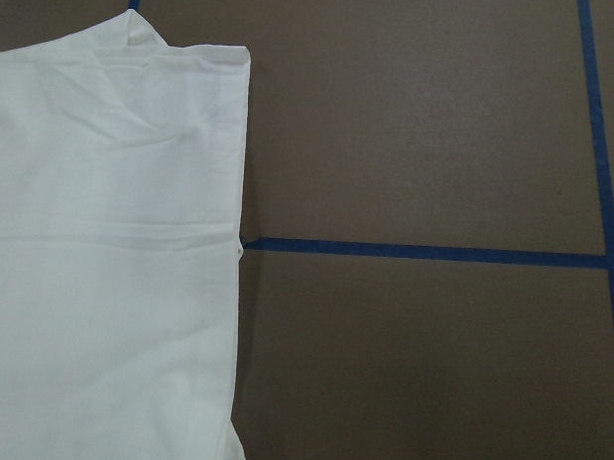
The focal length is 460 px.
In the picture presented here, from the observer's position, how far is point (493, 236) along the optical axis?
333mm

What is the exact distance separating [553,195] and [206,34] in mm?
318

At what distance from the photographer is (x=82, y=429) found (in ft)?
1.017

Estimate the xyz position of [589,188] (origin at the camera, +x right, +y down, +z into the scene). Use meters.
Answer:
(0.211, -0.031, 0.340)

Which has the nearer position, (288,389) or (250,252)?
(288,389)

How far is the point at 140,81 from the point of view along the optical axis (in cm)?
39.5

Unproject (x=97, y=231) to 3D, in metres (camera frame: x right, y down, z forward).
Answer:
(-0.161, 0.001, 0.354)

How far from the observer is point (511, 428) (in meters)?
0.294

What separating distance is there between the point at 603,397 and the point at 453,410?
9.7 centimetres

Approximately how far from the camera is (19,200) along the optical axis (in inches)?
14.39

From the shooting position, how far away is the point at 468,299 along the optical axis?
320 millimetres

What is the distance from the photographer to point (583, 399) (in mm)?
296

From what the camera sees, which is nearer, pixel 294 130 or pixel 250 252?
pixel 250 252

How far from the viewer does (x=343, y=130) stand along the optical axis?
36.7cm

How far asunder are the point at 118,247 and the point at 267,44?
212 millimetres

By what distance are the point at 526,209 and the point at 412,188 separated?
0.084 metres

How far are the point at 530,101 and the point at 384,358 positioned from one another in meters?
0.234

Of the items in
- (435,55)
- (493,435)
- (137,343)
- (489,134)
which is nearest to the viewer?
(493,435)

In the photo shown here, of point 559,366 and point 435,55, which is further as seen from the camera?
point 435,55

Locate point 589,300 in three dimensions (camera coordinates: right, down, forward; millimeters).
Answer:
(195, 49, 315)

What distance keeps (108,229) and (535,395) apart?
32.6 centimetres

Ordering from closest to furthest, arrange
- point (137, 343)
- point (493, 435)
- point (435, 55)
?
1. point (493, 435)
2. point (137, 343)
3. point (435, 55)

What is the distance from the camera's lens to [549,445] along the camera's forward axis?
0.289 metres
